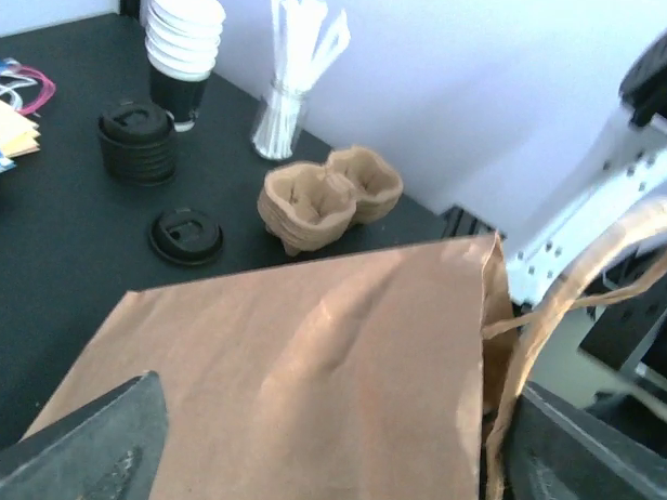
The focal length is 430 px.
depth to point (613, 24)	56 centimeters
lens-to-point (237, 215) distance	58 centimeters
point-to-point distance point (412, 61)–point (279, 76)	23 centimeters
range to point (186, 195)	56 centimeters
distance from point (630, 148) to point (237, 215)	44 centimeters
